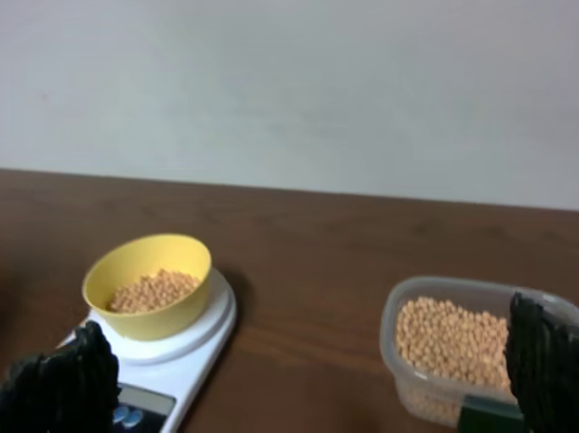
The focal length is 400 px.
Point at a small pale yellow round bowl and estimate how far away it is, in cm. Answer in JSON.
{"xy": [171, 251], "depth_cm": 42.2}
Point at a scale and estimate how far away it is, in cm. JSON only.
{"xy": [166, 365], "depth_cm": 35.1}
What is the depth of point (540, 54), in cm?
48.9
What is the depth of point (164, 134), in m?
0.706
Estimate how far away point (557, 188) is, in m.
0.561
